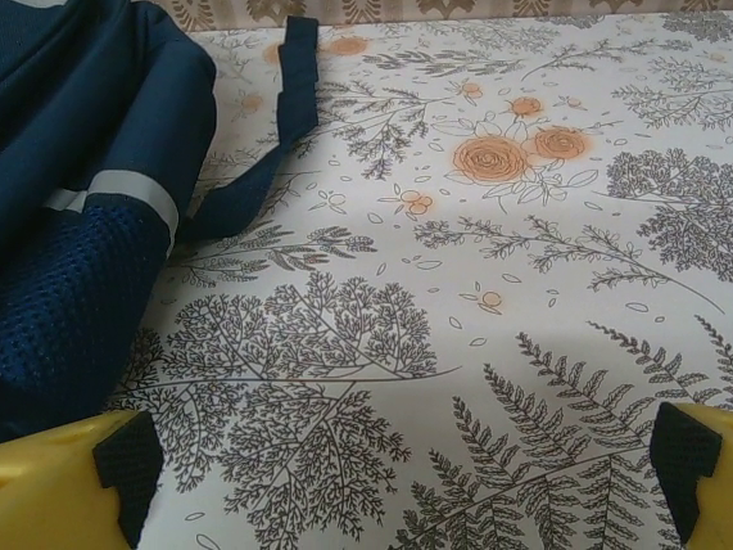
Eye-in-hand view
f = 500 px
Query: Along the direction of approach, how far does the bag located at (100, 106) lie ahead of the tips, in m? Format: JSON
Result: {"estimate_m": 0.136}
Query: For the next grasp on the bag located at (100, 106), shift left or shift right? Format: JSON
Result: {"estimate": "left"}
